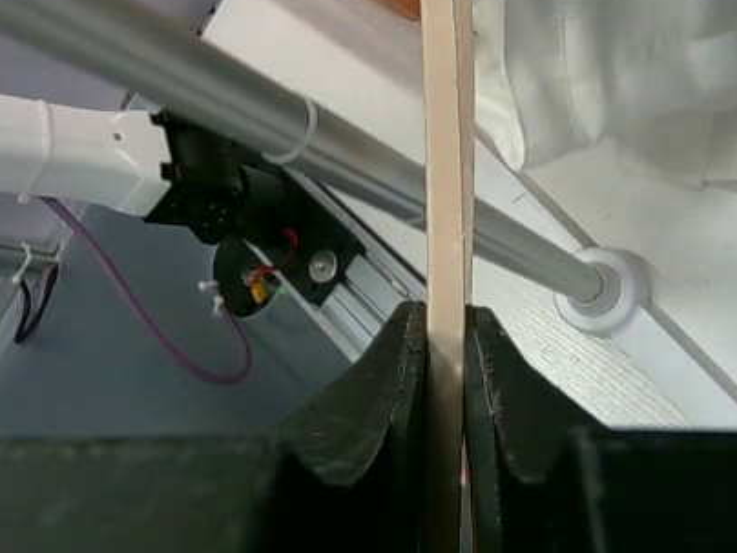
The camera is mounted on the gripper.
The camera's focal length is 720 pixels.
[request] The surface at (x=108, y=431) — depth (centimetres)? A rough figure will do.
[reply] 77 cm
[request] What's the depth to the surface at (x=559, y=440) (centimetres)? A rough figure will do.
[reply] 8 cm
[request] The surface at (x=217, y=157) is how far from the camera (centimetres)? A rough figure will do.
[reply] 57 cm
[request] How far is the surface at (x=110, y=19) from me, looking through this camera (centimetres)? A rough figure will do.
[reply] 15 cm
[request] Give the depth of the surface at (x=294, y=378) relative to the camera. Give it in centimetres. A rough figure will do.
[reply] 63 cm
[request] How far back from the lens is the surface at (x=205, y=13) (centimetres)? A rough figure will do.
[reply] 83 cm
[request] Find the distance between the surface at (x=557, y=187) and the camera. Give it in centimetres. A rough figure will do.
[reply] 51 cm
